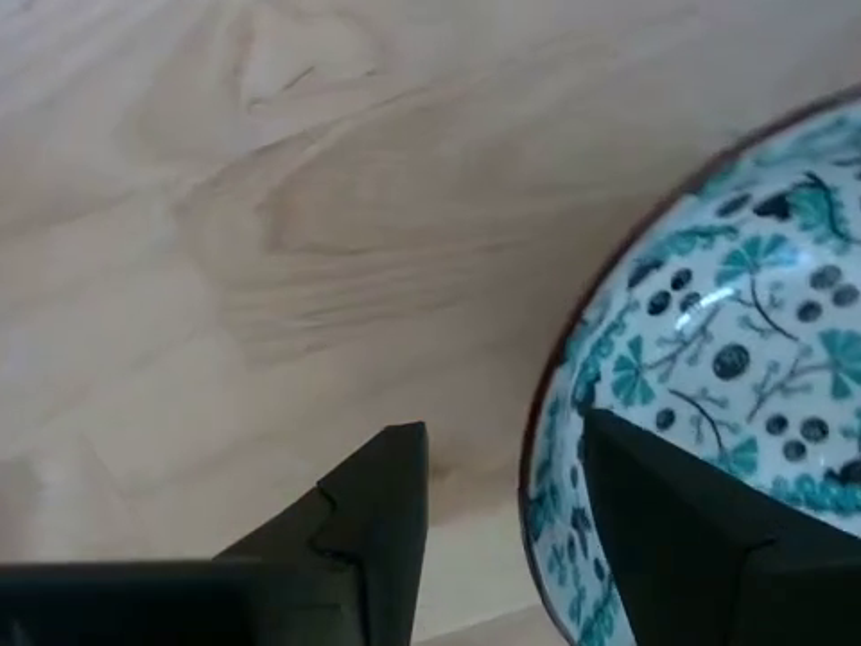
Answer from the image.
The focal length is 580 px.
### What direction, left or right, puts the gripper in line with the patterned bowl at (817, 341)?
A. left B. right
B.

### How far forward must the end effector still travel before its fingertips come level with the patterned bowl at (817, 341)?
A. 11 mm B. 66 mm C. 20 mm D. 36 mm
D.

